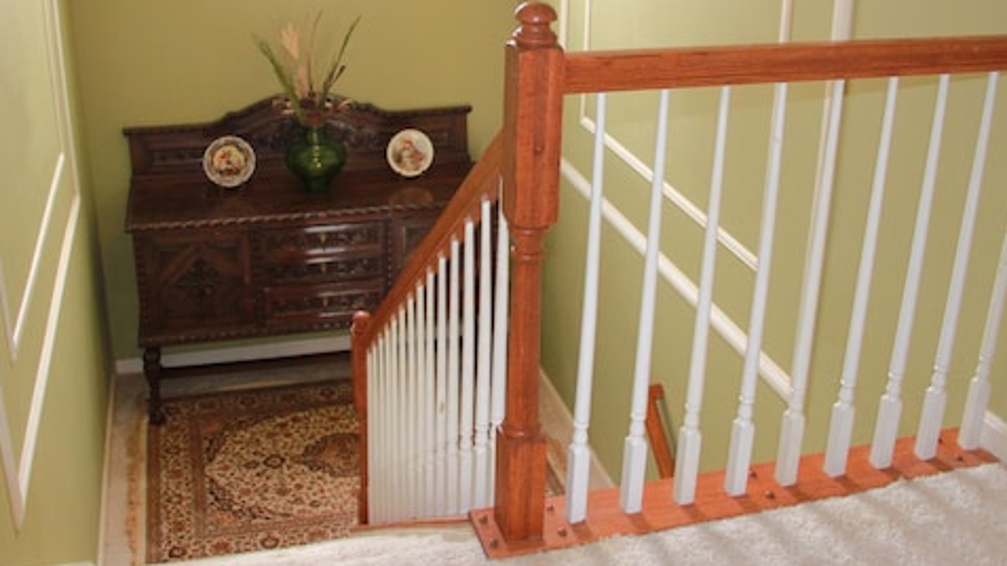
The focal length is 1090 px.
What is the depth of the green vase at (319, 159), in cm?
491.4
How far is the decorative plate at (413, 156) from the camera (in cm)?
514.8
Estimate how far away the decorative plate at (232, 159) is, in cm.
497.3
